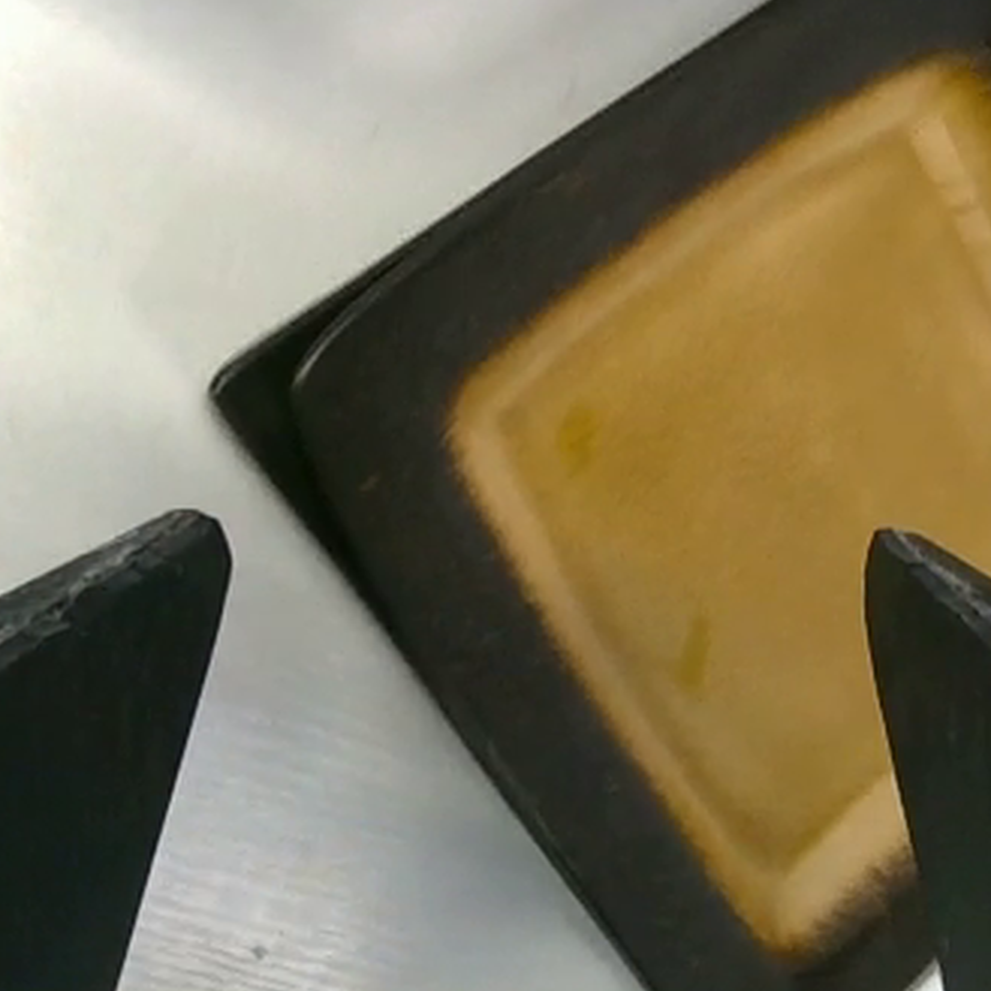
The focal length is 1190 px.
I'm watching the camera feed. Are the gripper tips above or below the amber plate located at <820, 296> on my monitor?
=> below
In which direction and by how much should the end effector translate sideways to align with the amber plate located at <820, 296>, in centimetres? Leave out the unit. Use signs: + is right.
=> +5.8
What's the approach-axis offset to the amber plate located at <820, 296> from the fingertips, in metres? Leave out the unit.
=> 0.109
